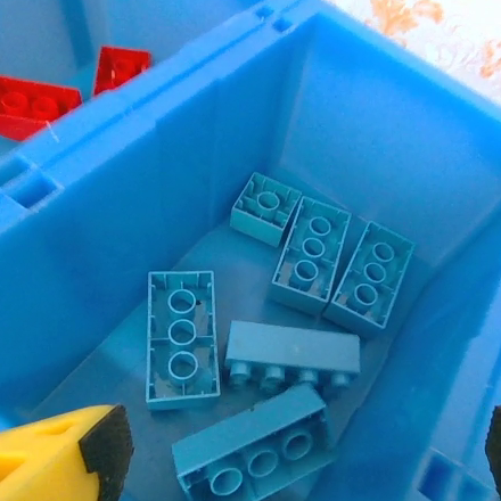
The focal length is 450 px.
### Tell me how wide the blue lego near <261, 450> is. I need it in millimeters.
Best guess: 36 millimeters.

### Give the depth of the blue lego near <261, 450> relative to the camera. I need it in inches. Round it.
Around 7 inches.

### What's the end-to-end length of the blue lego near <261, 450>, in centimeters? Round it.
About 6 centimeters.

